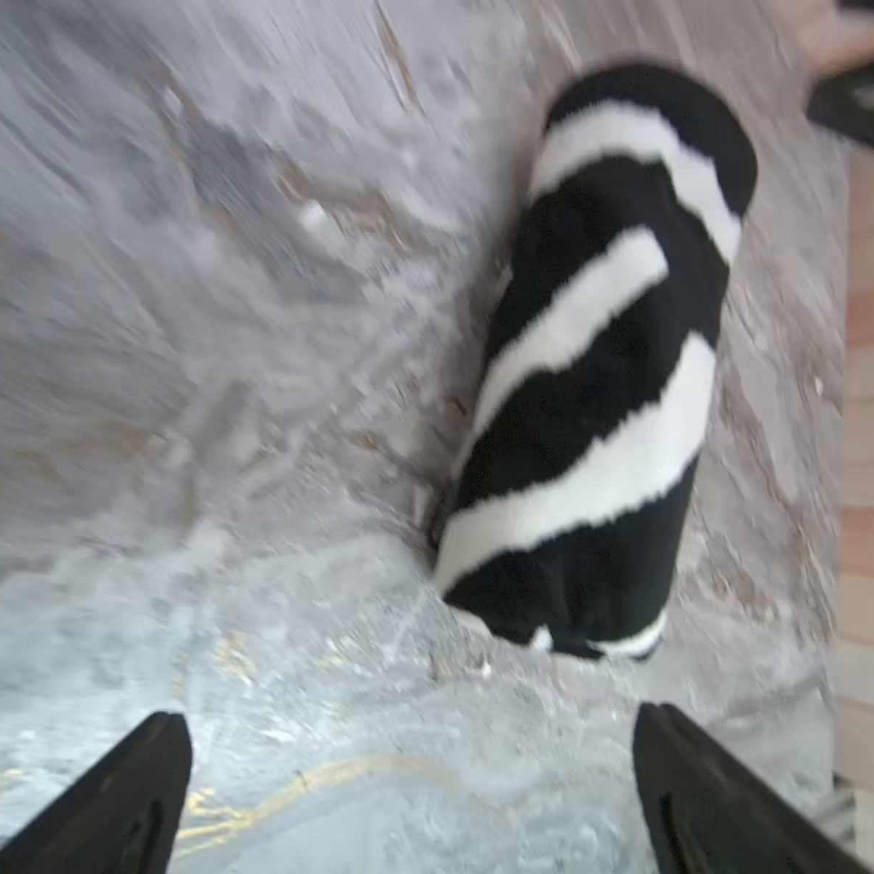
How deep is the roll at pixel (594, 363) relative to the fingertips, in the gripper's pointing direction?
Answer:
13.7 centimetres
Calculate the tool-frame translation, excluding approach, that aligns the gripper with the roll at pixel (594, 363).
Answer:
Right by 7.6 centimetres, up by 2.2 centimetres
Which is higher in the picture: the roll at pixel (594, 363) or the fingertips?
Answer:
The roll at pixel (594, 363)
